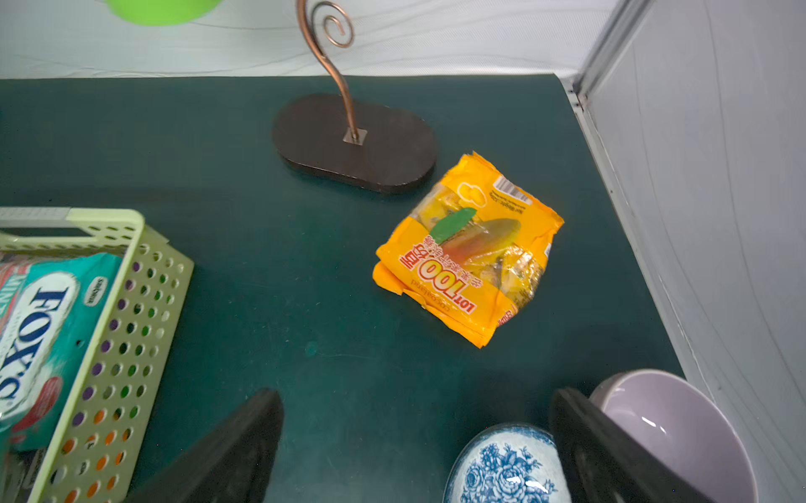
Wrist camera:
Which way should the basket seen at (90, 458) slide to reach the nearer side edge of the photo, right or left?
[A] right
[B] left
B

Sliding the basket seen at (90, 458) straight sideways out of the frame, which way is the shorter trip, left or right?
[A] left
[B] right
A

